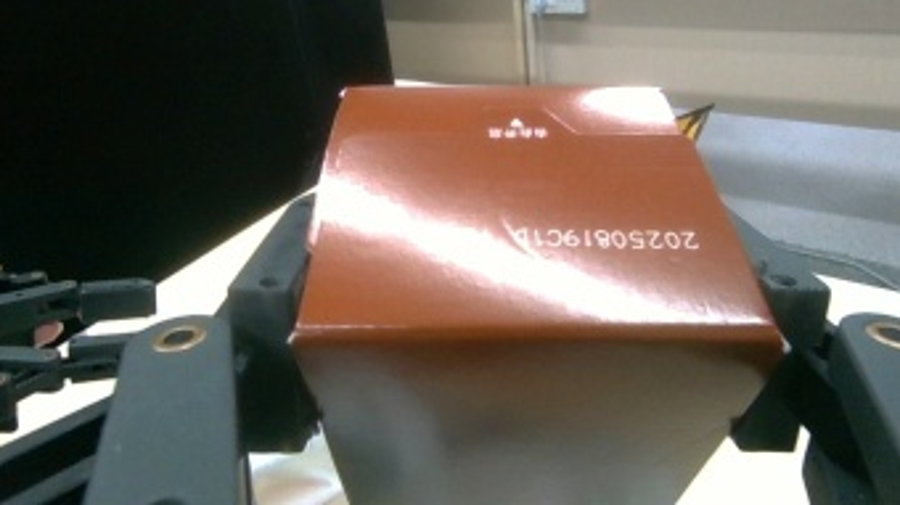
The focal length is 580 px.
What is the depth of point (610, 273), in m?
0.068
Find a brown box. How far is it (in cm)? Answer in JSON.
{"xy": [538, 339], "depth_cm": 6.3}
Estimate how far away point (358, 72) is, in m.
1.554
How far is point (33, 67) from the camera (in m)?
1.135
